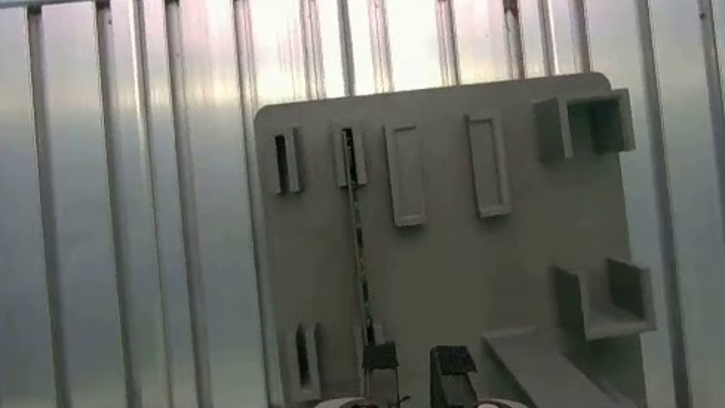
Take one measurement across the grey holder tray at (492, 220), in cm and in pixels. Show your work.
True span: about 20.5 cm
Edge pixels: (271, 296), (629, 258)
Apparent span = sqrt((629 - 271)^2 + (296 - 258)^2) = 360 px
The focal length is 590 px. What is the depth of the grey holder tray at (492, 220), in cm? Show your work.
Distance = focal length * true span / apparent span = 590 * 20.5 / 360 = 33.6 cm
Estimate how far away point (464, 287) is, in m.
0.333
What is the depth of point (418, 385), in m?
0.323
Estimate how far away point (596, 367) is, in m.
0.334
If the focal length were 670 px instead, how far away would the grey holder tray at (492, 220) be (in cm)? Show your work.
Distance = focal length * true span / apparent span = 670 * 20.5 / 360 = 38.2 cm
